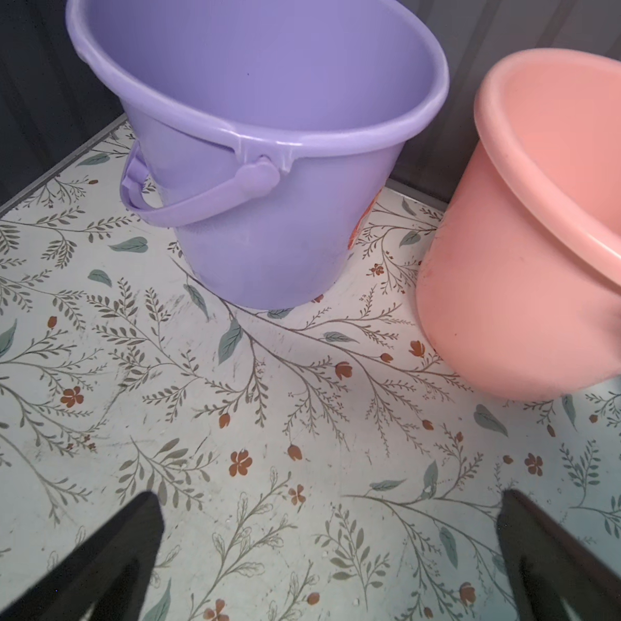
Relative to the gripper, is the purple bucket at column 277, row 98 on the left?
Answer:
Yes
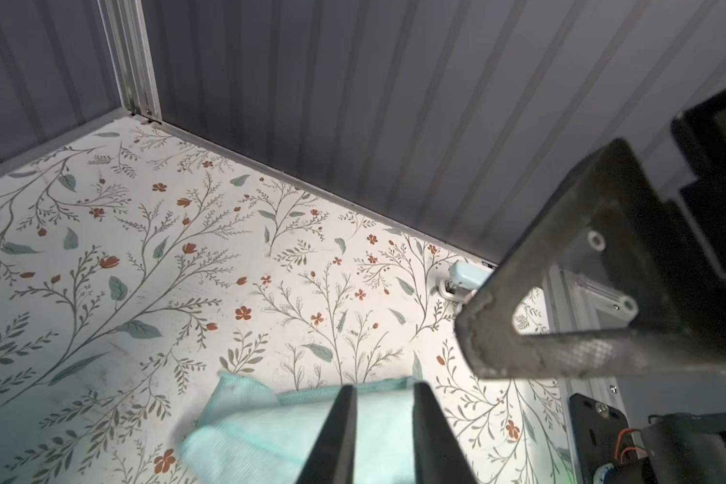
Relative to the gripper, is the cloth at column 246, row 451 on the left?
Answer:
Yes
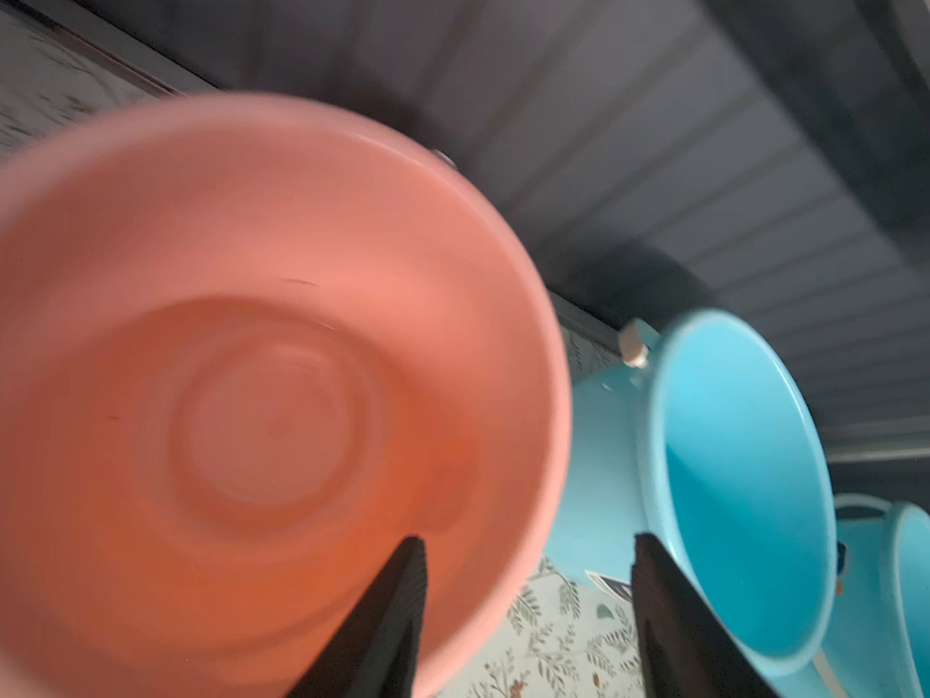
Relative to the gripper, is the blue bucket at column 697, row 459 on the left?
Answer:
No
